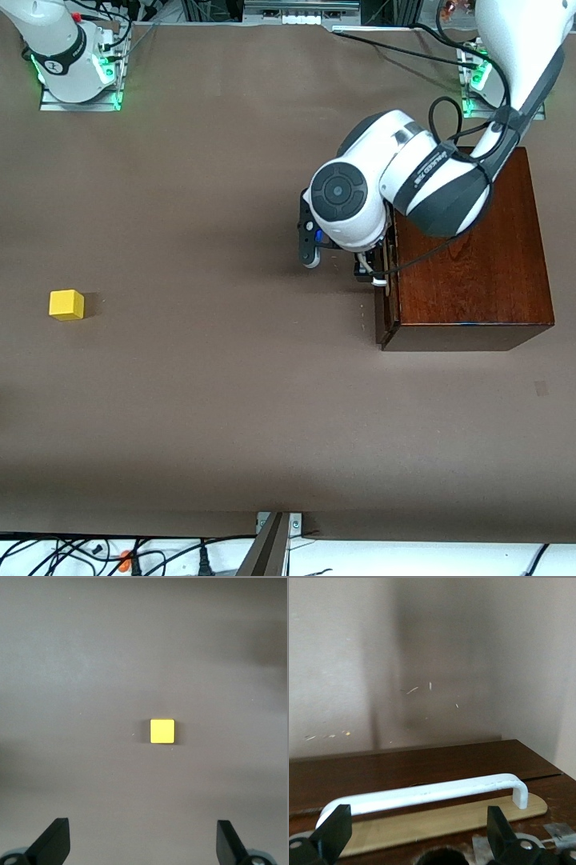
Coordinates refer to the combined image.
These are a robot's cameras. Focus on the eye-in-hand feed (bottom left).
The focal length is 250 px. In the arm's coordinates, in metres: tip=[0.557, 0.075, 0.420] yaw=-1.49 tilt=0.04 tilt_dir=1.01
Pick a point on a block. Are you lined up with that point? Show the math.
Block: pixel (162, 730)
Spot straight below the gripper: (161, 743)
Offset right in the picture ≈ 0.004 m
Offset up in the picture ≈ 0.033 m
Picture right, in the arm's axes = (cos(yaw), sin(yaw)) = (cos(-1.49), sin(-1.49)) = (0.081, -0.997)
Picture up, in the arm's axes = (-sin(yaw), cos(yaw)) = (0.997, 0.081)
Move = offset right × picture right + offset up × picture up = 0.004 × (0.081, -0.997) + 0.033 × (0.997, 0.081) = (0.033, -0.001) m
Goal = tip + move = (0.557, 0.075) + (0.033, -0.001) = (0.590, 0.074) m
Length of the move = √(0.033² + (-0.001)²) = 0.033 m
Lined up (within 0.02 m)? 0.033 ≥ 0.02, so no
